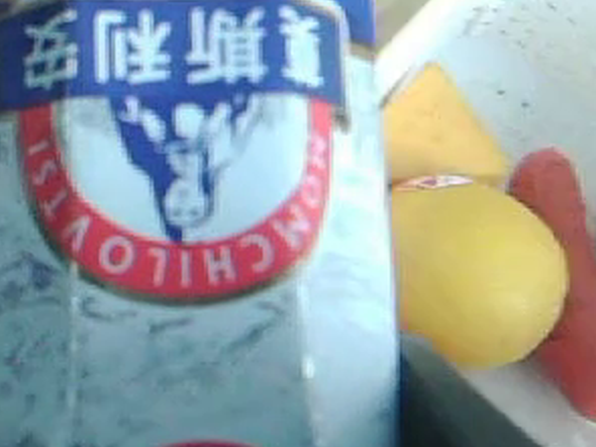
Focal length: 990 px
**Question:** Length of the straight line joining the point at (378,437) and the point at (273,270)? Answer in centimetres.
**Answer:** My estimate is 2.0 centimetres.

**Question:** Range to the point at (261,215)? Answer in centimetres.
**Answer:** Close to 9.5 centimetres.

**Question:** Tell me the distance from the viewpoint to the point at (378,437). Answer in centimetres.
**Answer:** The point at (378,437) sits about 10.2 centimetres away.

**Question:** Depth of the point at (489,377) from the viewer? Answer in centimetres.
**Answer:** Around 35.5 centimetres.

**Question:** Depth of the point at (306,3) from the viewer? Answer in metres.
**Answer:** Approximately 0.099 metres.

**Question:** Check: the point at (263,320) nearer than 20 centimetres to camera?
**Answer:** yes

